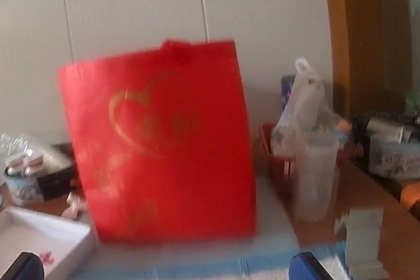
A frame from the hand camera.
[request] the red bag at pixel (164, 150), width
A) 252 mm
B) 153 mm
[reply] A
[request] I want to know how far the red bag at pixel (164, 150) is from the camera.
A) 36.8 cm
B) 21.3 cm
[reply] A
